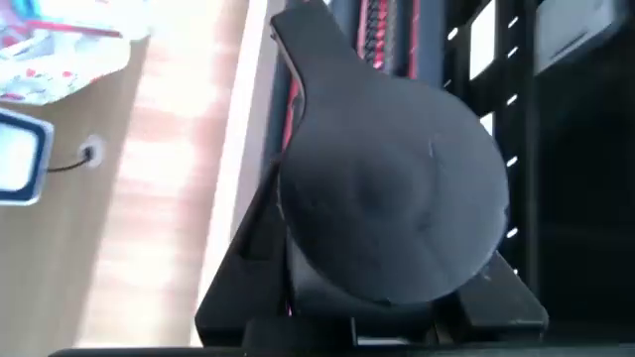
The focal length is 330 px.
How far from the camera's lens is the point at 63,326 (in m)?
0.506

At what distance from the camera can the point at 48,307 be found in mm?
480

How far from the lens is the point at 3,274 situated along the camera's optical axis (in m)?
0.401

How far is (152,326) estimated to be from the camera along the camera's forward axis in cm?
49.8

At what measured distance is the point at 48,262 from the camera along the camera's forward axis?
46.8 cm

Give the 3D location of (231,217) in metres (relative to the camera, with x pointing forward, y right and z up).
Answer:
(0.384, -0.102, -0.047)

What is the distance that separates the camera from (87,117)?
509 millimetres

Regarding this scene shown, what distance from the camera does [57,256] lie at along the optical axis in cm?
48.3

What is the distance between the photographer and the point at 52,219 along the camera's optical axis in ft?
1.525

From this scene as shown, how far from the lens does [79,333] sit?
50.3cm
